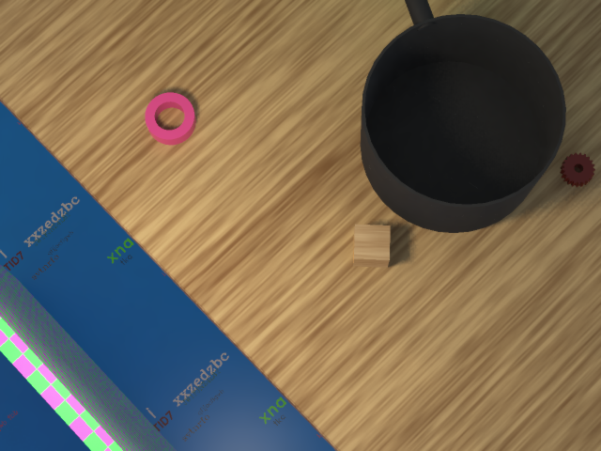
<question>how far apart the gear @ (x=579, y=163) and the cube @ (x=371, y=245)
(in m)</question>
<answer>0.24 m</answer>
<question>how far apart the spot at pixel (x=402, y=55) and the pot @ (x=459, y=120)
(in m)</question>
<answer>0.10 m</answer>
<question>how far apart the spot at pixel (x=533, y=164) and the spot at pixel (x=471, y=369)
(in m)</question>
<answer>0.23 m</answer>
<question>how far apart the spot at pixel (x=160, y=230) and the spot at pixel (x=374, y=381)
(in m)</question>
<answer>0.27 m</answer>
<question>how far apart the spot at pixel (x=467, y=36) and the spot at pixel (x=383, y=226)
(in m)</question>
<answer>0.22 m</answer>
